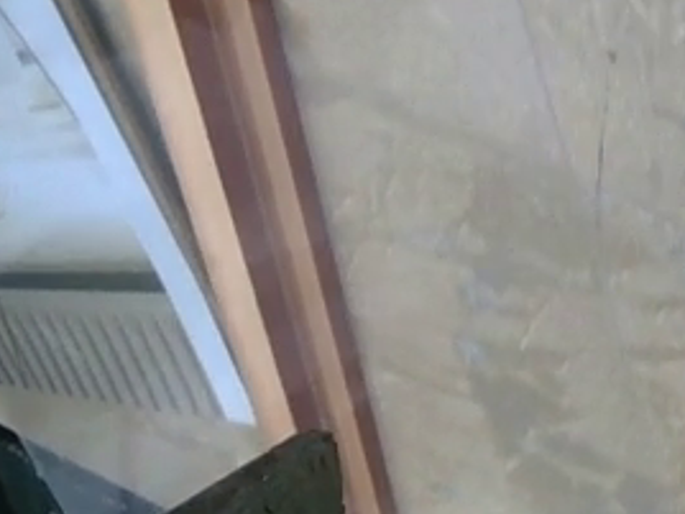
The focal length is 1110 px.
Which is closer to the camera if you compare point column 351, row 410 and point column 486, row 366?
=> Point column 486, row 366.
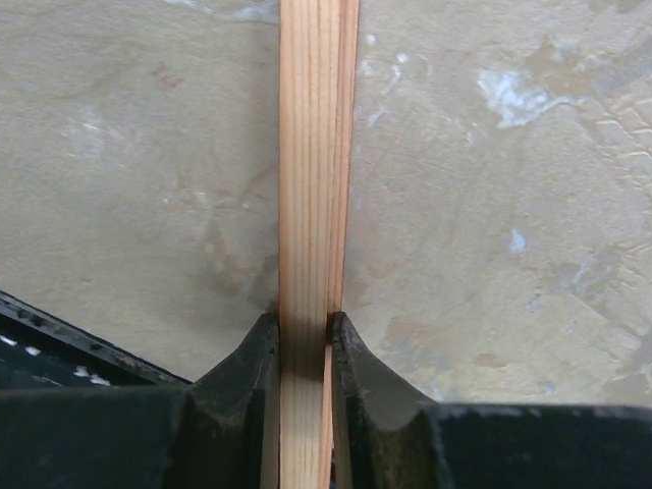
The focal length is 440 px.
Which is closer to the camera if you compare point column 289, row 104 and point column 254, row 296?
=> Point column 289, row 104.
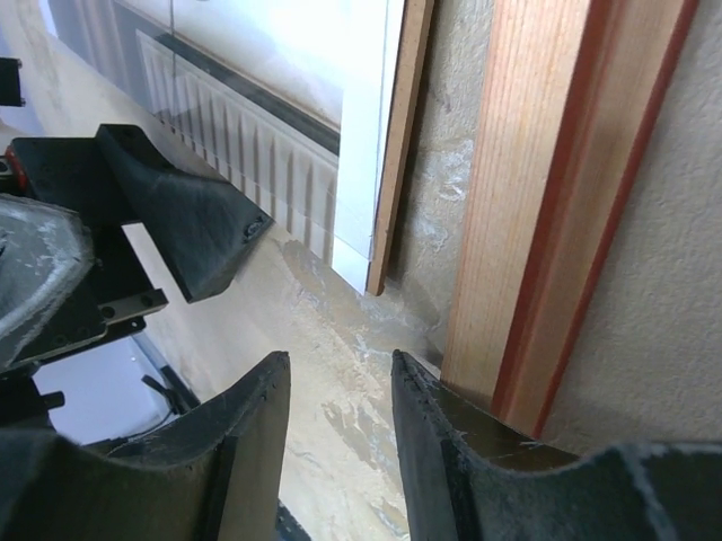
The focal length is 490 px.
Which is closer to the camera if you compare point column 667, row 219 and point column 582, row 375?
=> Point column 667, row 219.
